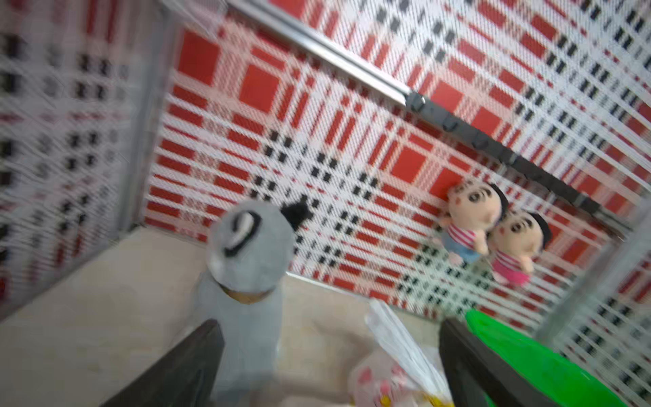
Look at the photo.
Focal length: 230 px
- Assuming the gripper stays put, which way should the bag seen at (398, 378) be moved to align with it? Answer left or right.
- left
- The bag seen at (398, 378) stays put; if you carried the grey plush toy there, would you move it right or left across the image?
- right
- Going by the picture alone, is the bag seen at (398, 378) up or down from the grey plush toy? One word.
- down
- Say the robot moves its gripper 0.039 m forward in the direction it's pointing. Would the fingertips end up past where they'd be level with the bag seen at (398, 378)? Answer yes or no.
- no
